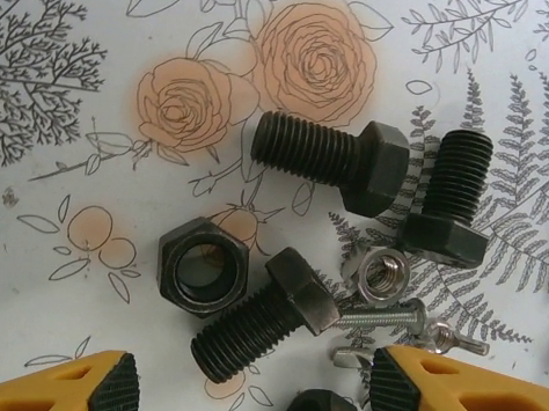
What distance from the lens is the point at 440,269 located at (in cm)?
16.0

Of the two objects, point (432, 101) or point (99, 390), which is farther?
point (432, 101)

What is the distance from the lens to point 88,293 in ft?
0.404

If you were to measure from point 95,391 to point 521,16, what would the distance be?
171mm

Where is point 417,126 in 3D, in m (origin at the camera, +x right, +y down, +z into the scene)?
(0.046, -0.026, 0.151)

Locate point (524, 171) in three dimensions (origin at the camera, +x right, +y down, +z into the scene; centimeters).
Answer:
(8.8, -1.2, 16.7)

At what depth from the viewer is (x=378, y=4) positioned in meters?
0.142

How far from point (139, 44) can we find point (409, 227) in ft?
0.307

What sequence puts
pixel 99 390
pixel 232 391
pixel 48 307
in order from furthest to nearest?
1. pixel 232 391
2. pixel 48 307
3. pixel 99 390

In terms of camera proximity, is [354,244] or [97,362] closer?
[97,362]

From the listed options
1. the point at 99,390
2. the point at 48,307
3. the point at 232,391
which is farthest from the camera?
the point at 232,391

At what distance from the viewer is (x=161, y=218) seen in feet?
0.418

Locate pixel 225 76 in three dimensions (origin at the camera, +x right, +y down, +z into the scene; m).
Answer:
(-0.014, -0.037, 0.129)

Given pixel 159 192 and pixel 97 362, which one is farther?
pixel 159 192

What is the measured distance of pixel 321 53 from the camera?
5.41 inches

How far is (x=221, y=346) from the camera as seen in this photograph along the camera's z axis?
0.411 feet

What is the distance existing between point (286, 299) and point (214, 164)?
4.3cm

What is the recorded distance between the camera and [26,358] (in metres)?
0.120

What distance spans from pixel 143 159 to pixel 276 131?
3.8 cm

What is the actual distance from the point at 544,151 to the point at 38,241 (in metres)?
0.170

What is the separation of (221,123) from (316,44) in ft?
0.123

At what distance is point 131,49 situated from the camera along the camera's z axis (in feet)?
0.393

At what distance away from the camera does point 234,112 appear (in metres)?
0.131
